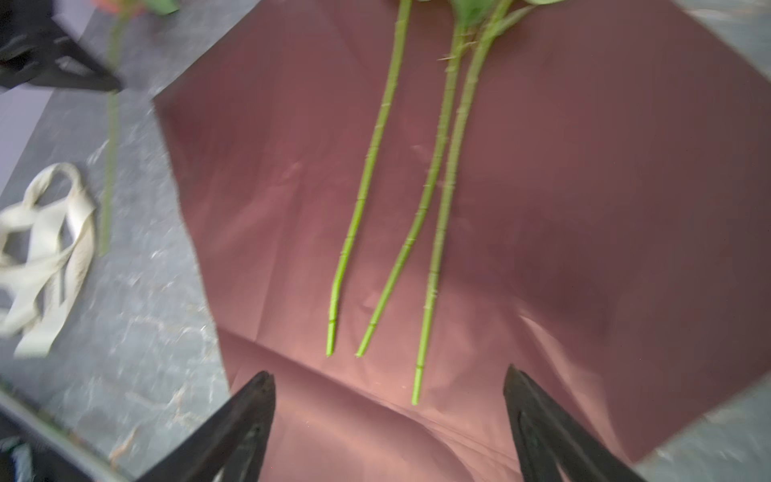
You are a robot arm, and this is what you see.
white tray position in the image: Not in the image.
